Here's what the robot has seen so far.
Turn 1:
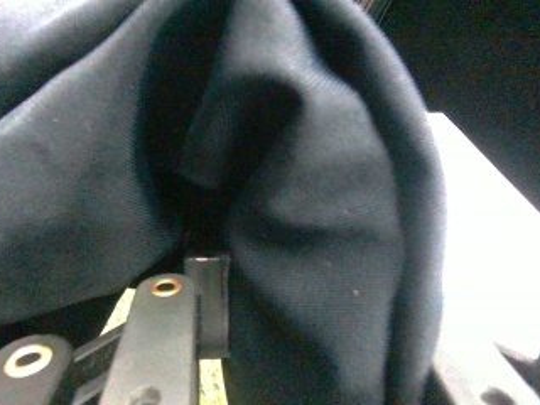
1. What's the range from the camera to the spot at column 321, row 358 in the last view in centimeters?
roughly 6.5 cm
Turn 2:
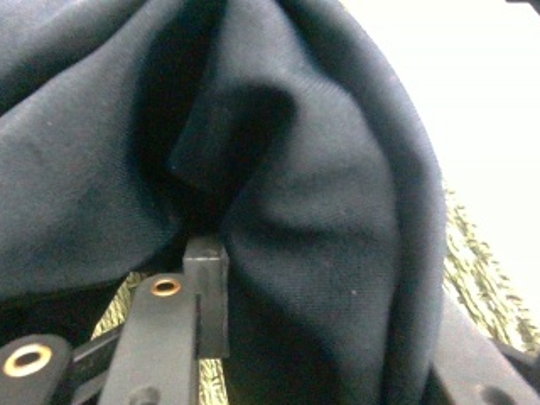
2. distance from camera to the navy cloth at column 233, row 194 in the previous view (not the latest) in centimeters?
roughly 8.0 cm
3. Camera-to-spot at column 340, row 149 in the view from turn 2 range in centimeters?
roughly 6.2 cm
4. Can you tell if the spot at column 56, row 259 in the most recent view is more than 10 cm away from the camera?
no
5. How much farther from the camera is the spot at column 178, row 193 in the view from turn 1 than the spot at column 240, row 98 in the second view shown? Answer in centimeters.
2.0 cm
